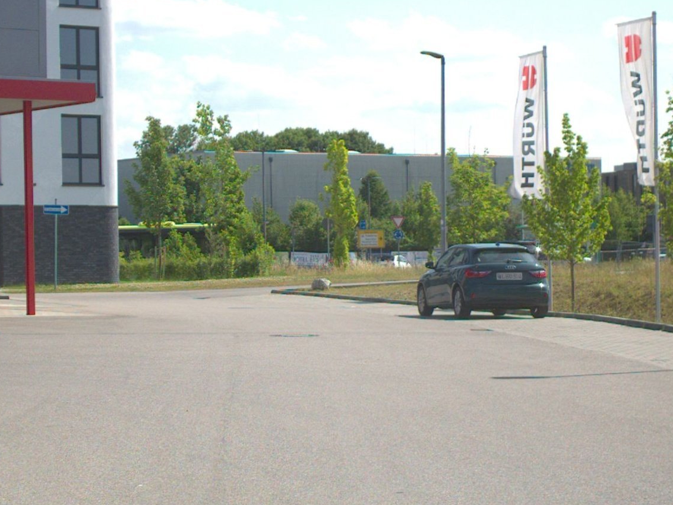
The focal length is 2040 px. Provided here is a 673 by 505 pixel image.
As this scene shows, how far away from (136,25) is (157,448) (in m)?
60.9

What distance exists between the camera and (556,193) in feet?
180

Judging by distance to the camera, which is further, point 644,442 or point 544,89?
point 544,89

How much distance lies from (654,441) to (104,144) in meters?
60.0

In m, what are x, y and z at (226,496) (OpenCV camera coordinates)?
(-0.64, 1.42, 11.85)

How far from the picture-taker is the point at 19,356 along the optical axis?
991 inches

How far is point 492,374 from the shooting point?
2187cm

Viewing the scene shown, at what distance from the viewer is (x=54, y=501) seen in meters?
11.6

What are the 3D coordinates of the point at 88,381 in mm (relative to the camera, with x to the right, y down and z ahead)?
(-2586, 1336, 21149)

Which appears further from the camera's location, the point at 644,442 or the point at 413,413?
the point at 413,413

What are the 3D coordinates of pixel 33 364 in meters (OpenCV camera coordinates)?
(-3.59, 1.32, 24.04)

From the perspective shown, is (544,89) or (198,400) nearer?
(198,400)

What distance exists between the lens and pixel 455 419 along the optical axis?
16593mm

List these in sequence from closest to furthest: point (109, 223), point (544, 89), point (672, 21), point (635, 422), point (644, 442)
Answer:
point (644, 442) → point (635, 422) → point (672, 21) → point (544, 89) → point (109, 223)

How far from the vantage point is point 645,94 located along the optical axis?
161 feet

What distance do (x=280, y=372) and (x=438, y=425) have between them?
21.1 ft

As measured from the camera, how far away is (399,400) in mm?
18511

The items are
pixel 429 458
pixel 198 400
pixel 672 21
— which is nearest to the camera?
pixel 429 458

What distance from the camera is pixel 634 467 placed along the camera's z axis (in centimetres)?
1313

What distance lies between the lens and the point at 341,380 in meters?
21.0

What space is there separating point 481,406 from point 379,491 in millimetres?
5833

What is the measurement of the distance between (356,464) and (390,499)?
170cm

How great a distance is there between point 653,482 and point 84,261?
61.1 metres
